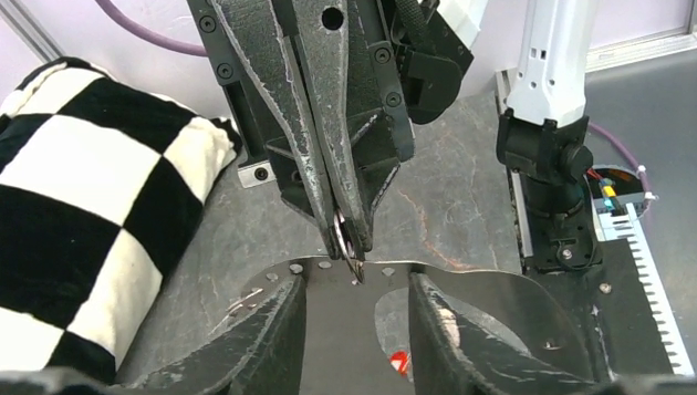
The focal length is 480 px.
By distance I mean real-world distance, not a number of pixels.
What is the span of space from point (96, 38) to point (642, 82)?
0.87 meters

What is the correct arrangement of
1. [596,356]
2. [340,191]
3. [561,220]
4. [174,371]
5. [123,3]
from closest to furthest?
[174,371], [340,191], [596,356], [561,220], [123,3]

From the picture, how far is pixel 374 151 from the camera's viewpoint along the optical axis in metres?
0.20

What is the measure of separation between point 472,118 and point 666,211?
313 millimetres

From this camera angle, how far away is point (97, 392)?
0.04 meters

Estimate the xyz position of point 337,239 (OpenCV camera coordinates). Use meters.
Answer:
(-0.003, 0.012, 0.136)

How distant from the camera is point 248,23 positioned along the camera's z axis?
0.17 meters

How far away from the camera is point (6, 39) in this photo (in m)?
0.79

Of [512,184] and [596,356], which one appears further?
[512,184]

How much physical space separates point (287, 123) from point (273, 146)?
1.80 inches

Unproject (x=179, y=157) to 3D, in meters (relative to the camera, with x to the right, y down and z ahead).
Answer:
(-0.268, -0.062, 0.772)

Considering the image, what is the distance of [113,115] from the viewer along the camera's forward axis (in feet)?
2.41

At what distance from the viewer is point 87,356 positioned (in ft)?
1.80

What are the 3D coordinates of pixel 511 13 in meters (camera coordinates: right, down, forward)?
(0.248, -0.277, 0.731)

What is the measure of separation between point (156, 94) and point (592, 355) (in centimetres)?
76.9

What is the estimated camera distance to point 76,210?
0.62 metres

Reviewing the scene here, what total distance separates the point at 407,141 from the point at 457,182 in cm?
48.6

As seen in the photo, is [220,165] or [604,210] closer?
[604,210]

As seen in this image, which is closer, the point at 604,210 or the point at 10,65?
the point at 604,210

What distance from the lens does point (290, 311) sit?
115 mm

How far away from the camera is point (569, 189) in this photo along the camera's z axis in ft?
1.72

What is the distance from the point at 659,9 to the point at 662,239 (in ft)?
1.29

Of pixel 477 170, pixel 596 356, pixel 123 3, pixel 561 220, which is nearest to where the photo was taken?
pixel 596 356
